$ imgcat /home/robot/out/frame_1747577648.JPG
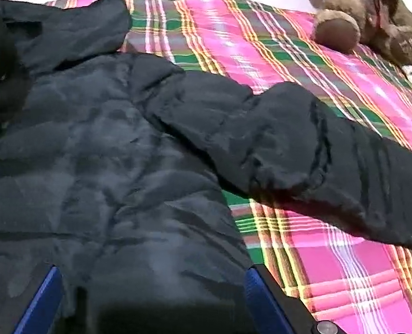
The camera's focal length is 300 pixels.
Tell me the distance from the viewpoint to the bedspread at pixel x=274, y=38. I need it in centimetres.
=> 57.9 centimetres.
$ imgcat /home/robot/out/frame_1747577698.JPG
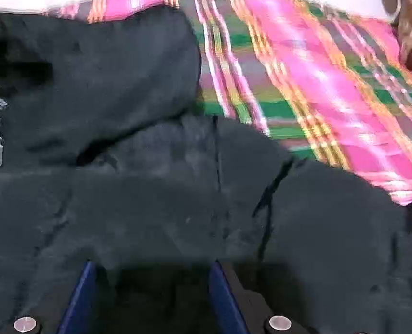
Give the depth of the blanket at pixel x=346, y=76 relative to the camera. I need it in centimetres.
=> 38.2 centimetres.
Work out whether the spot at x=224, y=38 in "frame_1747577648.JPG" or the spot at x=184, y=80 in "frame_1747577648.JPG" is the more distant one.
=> The spot at x=224, y=38 in "frame_1747577648.JPG" is farther.
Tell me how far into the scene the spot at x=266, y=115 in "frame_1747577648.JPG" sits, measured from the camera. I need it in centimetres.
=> About 25.4 centimetres from the camera.
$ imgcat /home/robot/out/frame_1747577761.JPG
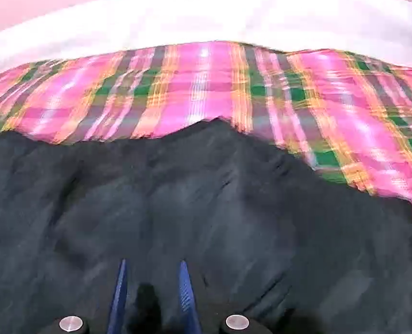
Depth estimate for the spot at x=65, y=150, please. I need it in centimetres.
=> Its depth is about 25.5 centimetres.
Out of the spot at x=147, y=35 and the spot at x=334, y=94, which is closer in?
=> That would be the spot at x=334, y=94.
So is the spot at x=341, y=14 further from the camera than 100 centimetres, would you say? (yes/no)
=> no
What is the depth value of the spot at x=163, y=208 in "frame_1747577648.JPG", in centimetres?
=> 18.4 centimetres from the camera.
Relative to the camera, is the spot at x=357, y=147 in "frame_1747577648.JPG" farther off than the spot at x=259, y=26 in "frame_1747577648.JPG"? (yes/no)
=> no
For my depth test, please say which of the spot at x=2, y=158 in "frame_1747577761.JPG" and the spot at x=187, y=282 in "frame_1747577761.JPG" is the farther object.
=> The spot at x=2, y=158 in "frame_1747577761.JPG" is more distant.
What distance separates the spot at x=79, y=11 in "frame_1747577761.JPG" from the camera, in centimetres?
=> 64.0 centimetres or so.
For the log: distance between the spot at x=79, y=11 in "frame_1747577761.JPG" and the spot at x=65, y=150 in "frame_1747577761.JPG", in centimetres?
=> Best guess: 57.9 centimetres.
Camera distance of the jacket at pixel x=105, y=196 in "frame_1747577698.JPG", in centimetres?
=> I'd say 17.0 centimetres.
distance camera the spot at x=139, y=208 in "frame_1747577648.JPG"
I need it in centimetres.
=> It's about 18.2 centimetres away.
